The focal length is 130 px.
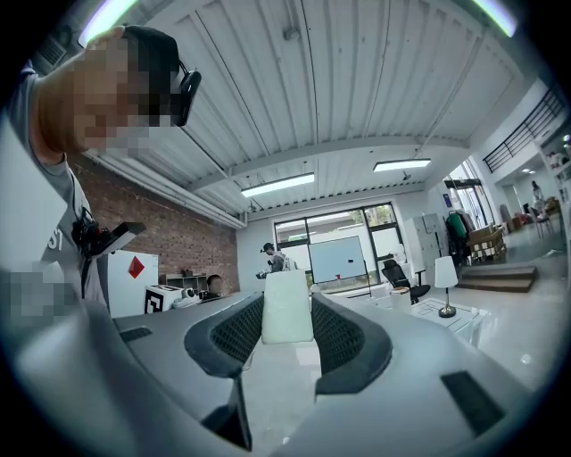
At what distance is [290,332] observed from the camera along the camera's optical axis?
87 millimetres

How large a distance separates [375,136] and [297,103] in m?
1.28

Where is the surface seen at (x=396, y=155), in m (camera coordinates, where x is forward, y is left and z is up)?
(1.955, -2.084, 1.375)

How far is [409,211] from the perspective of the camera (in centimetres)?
298.1

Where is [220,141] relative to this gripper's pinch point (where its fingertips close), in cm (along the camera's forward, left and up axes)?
(137.6, 84.6, 118.4)

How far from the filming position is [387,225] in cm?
331.7

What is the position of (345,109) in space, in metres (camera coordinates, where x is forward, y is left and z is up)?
(1.211, -0.699, 1.404)

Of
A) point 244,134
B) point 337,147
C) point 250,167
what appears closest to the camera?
point 244,134

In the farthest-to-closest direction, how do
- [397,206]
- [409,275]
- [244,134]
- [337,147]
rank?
[397,206] → [409,275] → [337,147] → [244,134]

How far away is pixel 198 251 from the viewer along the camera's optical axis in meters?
2.36

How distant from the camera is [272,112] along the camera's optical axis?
122.3cm

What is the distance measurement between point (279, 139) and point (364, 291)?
3.46 metres

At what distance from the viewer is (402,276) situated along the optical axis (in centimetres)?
212.6

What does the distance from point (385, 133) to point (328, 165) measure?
1.08 meters

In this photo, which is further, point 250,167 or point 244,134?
point 250,167

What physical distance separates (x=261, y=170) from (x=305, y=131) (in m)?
0.81

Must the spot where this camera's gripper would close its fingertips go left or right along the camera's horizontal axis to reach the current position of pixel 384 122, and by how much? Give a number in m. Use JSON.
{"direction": "right", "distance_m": 1.365}

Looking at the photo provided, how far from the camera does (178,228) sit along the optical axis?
2.00 metres

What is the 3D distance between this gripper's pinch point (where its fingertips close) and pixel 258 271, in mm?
3681

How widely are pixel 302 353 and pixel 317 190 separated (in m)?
3.14

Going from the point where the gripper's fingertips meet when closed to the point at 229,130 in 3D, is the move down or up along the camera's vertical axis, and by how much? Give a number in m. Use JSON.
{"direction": "up", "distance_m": 1.242}

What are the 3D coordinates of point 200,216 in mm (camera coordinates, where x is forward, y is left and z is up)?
(2560, 1811, 250)

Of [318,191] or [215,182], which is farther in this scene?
[318,191]

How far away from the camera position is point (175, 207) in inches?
77.61

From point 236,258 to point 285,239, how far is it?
1477mm

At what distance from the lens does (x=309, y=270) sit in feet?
11.61

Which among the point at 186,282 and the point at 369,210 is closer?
the point at 186,282
